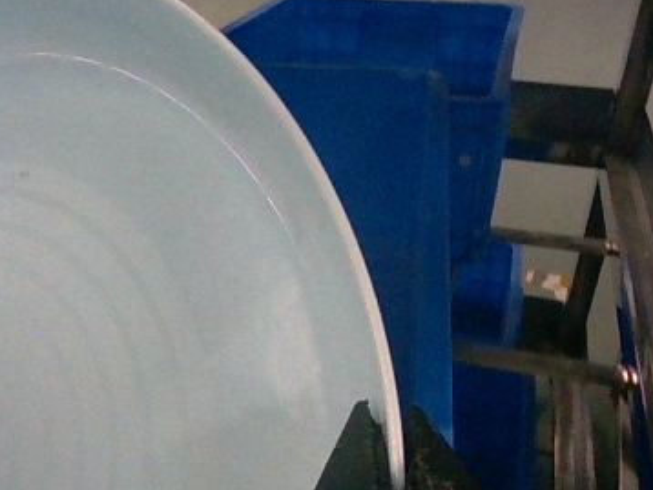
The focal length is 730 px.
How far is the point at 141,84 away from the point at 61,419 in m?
0.059

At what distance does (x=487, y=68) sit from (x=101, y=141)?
3.185 feet

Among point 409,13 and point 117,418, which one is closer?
point 117,418

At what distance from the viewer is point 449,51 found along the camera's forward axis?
1048 millimetres

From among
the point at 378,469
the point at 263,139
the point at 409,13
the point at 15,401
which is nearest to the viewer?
the point at 378,469

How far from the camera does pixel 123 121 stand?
12.6 cm

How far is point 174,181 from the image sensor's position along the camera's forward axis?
12.2 centimetres

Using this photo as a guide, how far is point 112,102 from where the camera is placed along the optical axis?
12.7 cm

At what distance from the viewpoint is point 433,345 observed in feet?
1.015

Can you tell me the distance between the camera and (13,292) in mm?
133

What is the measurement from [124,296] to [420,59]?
38.95 inches

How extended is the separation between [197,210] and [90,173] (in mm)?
24

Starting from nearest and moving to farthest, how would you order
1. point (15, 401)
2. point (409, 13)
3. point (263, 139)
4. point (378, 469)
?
point (378, 469) → point (263, 139) → point (15, 401) → point (409, 13)

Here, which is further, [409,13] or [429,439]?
[409,13]

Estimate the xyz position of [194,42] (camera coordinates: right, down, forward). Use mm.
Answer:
(-19, -30, 107)

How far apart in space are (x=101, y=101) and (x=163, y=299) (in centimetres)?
3.7

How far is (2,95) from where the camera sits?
5.36 inches

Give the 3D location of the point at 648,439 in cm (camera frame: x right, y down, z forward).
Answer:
(22.9, 13.9, 51.7)

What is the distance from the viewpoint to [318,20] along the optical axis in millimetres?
1068

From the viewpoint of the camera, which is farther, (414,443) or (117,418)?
(117,418)

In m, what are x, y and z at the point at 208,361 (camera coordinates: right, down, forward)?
(-0.019, 0.019, 0.117)

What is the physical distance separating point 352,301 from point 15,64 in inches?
3.32

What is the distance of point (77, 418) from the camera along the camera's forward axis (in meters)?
0.124
